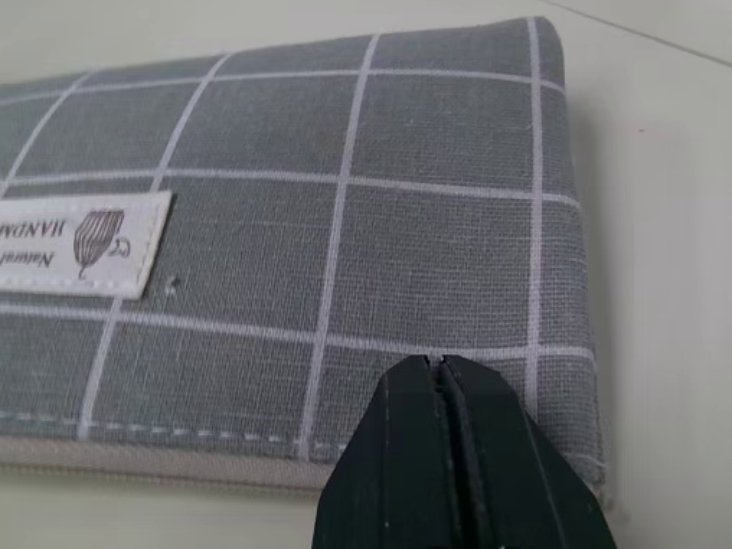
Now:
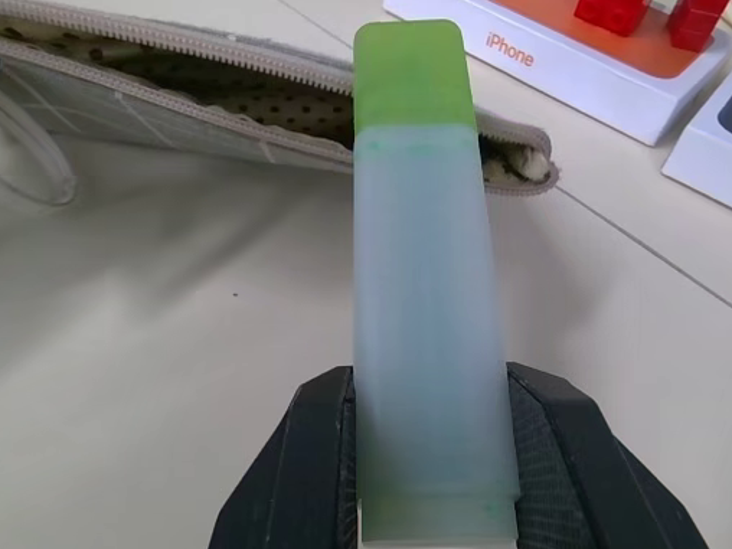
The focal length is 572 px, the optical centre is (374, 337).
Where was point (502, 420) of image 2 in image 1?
moved
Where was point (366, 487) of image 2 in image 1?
moved
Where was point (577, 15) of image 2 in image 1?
out of view
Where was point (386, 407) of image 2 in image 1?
moved
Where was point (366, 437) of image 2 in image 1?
moved
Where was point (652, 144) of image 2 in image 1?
out of view
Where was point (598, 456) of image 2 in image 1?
on the gripper
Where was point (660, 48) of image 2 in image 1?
out of view
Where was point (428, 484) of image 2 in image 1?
moved
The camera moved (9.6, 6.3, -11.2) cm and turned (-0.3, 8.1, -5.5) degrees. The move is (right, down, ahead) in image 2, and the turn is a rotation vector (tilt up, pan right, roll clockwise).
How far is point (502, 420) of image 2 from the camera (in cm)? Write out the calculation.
In image 1: it moved, so can't triangulate
Depth ≈ 8.5 cm
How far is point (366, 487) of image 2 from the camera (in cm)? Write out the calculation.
In image 1: it moved, so can't triangulate
Depth ≈ 8.2 cm
